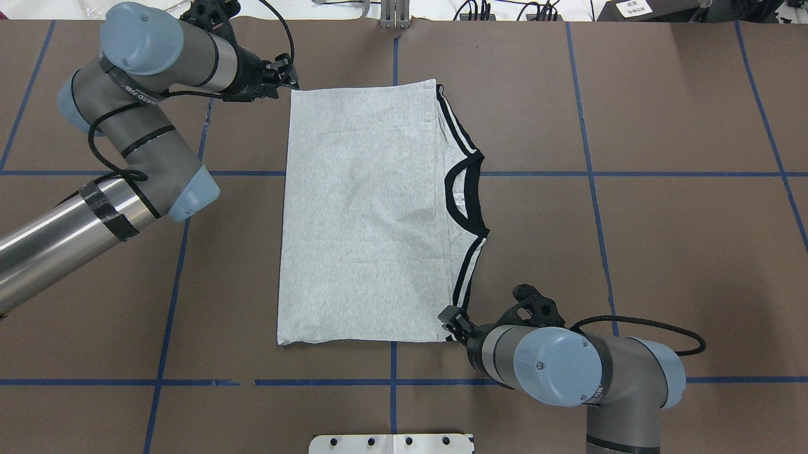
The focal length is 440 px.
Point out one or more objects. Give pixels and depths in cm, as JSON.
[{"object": "aluminium frame post", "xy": [394, 14], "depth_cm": 99.1}]
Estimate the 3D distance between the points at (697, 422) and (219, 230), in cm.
91.6
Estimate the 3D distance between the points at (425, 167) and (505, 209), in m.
0.179
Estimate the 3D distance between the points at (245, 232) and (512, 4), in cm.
93.1
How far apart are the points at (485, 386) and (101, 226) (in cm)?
61.6
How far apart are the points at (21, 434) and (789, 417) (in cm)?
127.5
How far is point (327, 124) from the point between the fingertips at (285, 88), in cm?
13.9
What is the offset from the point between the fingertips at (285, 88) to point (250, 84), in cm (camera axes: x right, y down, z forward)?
-1.2, 4.1, -14.7
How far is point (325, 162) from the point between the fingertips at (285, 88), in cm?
16.3
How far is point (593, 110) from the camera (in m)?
0.961
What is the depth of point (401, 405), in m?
0.741
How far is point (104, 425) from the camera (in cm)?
72.6
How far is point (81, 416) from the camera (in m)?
0.732
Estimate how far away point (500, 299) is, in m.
0.816
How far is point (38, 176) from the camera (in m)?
0.889
